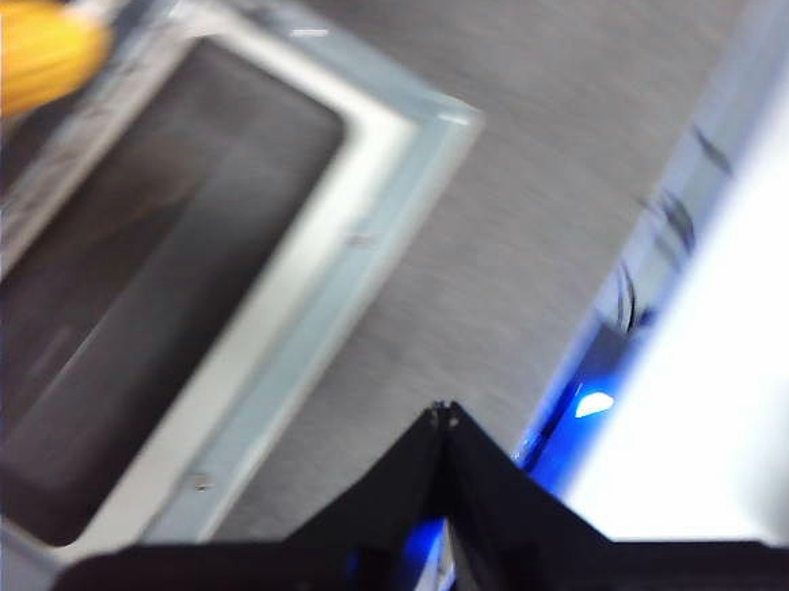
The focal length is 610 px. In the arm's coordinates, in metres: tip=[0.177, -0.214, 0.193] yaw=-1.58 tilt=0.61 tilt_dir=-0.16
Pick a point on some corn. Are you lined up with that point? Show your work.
Corn: pixel (41, 54)
Going straight down, the gripper lands at: (408, 450)
Gap right in the image ≈ -0.151 m
Gap up in the image ≈ 0.155 m
Image right, in the arm's axes = (cos(yaw), sin(yaw)) = (cos(-1.58), sin(-1.58)) = (-0.009, -1.000)
Image up, in the arm's axes = (-sin(yaw), cos(yaw)) = (1.000, -0.009)
Move = gap right × image right + gap up × image up = -0.151 × (-0.009, -1.000) + 0.155 × (1.000, -0.009) = (0.156, 0.150) m
Goal = tip + move = (0.177, -0.214) + (0.156, 0.150) = (0.333, -0.064) m
Distance to move = √(0.156² + 0.150²) = 0.216 m
Lined up (within 0.02 m)? 0.216 ≥ 0.02, so no
